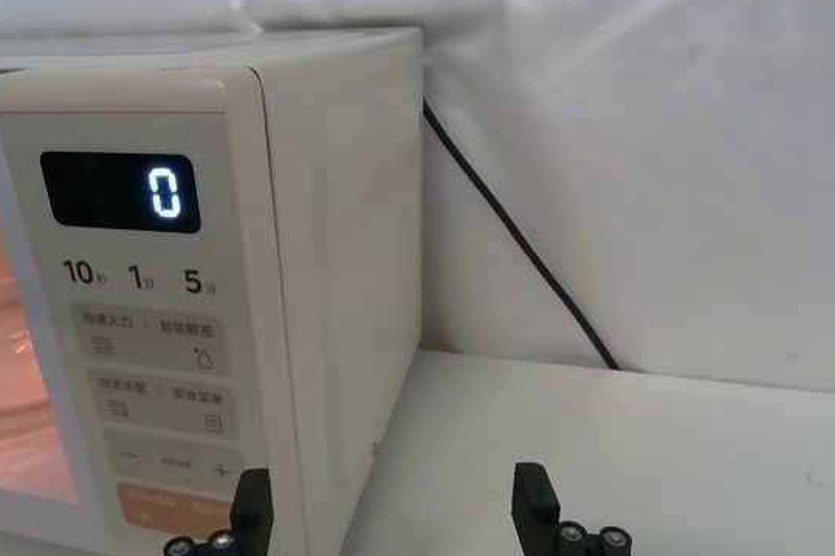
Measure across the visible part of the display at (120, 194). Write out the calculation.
Real size ≈ 2.4 cm
Edges: (119, 228), (122, 153)
Size in pixels = √((122 - 119)² + (228 - 153)²) = 75 px
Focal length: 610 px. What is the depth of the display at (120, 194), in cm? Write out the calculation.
Distance from the camera = focal length × real size / size in pixels = 610 × 2.4 / 75 = 19.5 cm
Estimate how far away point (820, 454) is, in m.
0.390
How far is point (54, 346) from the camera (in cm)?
22.1
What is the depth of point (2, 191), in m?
0.198
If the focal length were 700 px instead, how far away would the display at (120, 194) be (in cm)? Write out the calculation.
Distance from the camera = focal length × real size / size in pixels = 700 × 2.4 / 75 = 22.4 cm
